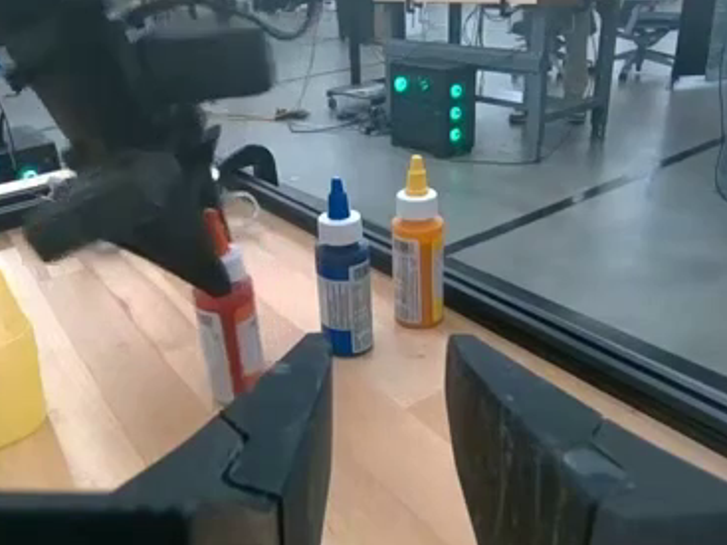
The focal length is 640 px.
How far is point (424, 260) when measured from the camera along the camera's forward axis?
1.452ft

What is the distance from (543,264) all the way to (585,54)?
227.5 cm

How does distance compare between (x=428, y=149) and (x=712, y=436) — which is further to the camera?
(x=428, y=149)

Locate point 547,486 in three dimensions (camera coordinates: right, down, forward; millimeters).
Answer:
(19, 22, 68)

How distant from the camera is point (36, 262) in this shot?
59.3cm

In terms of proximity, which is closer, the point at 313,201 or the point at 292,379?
the point at 292,379

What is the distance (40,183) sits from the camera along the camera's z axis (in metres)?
0.737

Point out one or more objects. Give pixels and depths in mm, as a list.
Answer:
- orange bottle (420, 246): 436 mm
- blue bottle (343, 274): 404 mm

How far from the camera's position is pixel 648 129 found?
4.487 meters

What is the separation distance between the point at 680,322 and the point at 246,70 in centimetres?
236.4

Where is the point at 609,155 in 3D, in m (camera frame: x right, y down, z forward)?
(1.493, -0.716, 4.018)

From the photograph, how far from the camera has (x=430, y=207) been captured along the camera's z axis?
1.405 feet

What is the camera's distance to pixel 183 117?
12.41 inches

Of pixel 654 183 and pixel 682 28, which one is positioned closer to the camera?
pixel 654 183

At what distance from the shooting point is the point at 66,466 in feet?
1.134

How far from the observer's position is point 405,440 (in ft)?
1.178

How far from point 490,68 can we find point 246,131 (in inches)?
73.03

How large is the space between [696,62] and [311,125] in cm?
279.6
